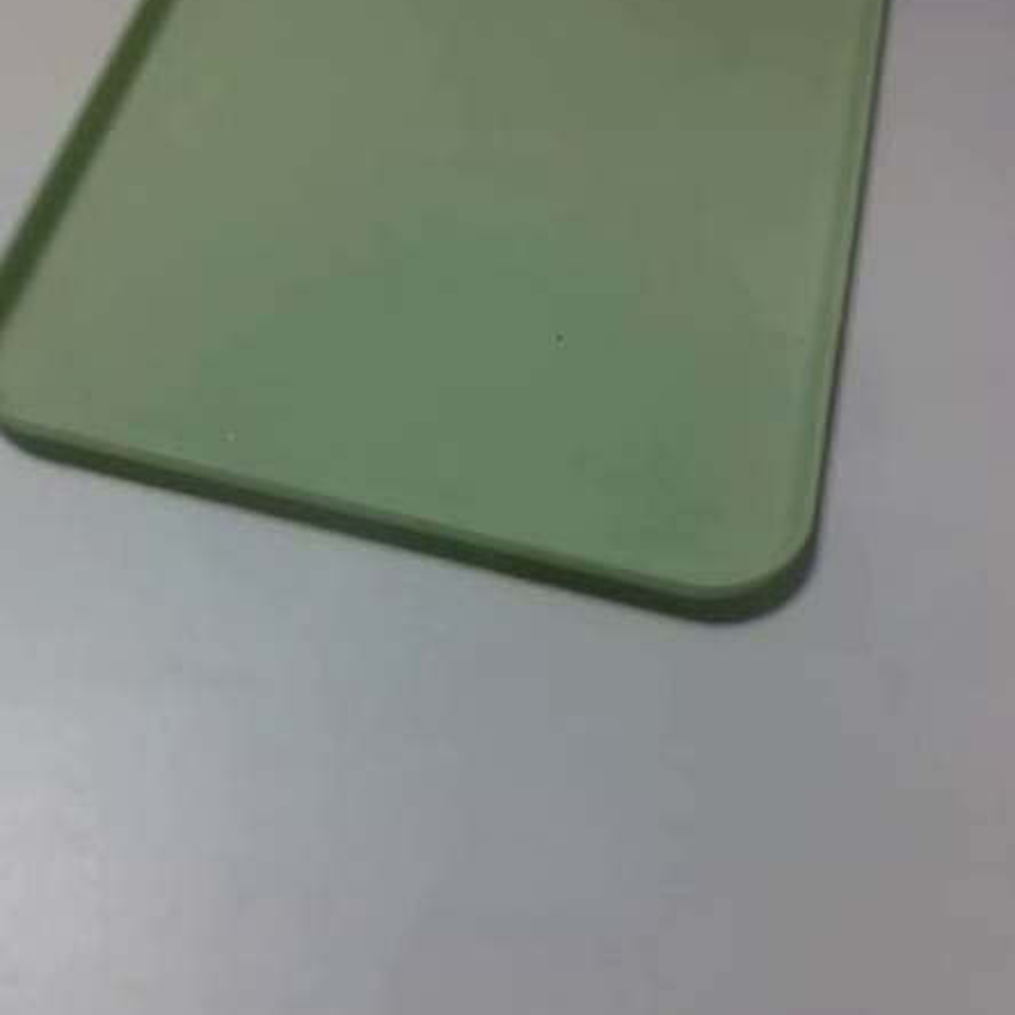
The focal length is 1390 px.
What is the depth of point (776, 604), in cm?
40.4
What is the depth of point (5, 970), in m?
0.35
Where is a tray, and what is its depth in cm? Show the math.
Pixel: (472, 259)
Edges: (38, 195), (844, 307)
Size in pixels = sqrt((844 - 38)^2 + (307 - 195)^2) = 814 px
Actual size ≈ 27.0 cm
Depth = focal length * actual size / size in pixels = 1390 * 27.0 / 814 = 46.1 cm
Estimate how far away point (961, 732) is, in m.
0.38
